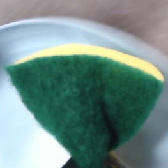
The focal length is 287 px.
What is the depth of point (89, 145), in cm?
11.5
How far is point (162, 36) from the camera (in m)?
0.35
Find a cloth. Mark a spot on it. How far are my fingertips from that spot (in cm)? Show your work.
Where the fingertips would meet: pixel (92, 155), depth ≈ 13.4 cm
Cloth: pixel (88, 104), depth ≈ 12.0 cm
Ahead = object depth - fingertip depth = 12.0 - 13.4 = -1.4 cm
Right of the fingertips ≈ -0.2 cm
Down from the fingertips ≈ -2.4 cm
Straight-line distance = √(ahead² + right² + down²) = √((-1.4)² + (-0.2)² + (-2.4)²) = 2.8 cm
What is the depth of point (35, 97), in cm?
12.3
